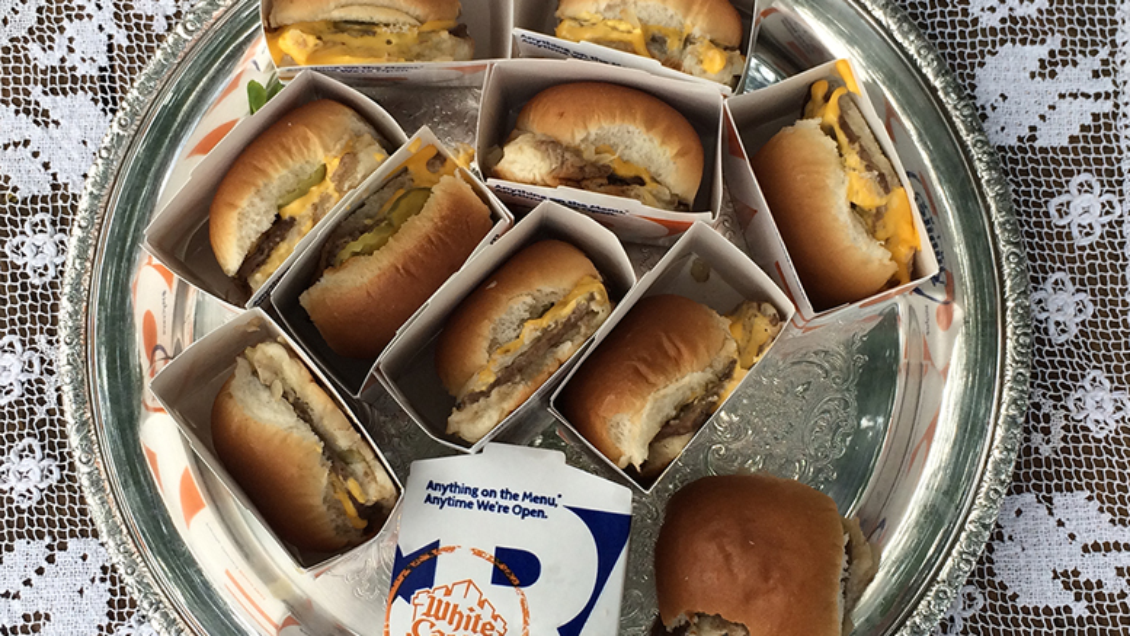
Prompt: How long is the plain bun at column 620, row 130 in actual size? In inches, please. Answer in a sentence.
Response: The true length of the plain bun at column 620, row 130, not its pixel size, is 2.3 inches.

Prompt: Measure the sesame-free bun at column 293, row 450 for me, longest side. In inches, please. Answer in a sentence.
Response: Along its longest axis, the sesame-free bun at column 293, row 450 measures 2.6 inches.

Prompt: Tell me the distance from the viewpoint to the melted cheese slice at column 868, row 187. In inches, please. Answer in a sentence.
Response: The camera's distance to the melted cheese slice at column 868, row 187 comes out to 12.2 inches.

